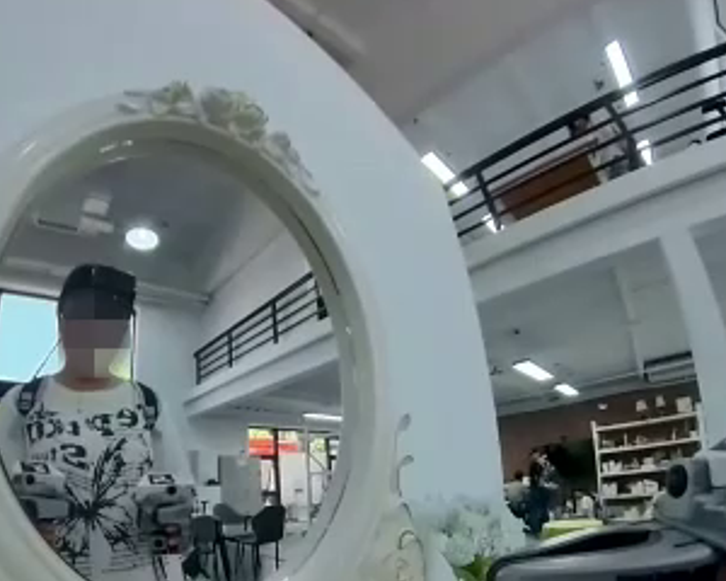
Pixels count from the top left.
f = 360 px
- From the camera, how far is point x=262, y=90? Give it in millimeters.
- 625 mm.
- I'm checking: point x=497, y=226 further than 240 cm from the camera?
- Yes.
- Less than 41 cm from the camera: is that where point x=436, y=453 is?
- No.
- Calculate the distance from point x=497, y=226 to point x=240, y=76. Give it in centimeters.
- 314 cm.
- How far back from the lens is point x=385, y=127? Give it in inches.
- 46 in.
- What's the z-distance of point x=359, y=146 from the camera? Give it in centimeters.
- 88 cm.
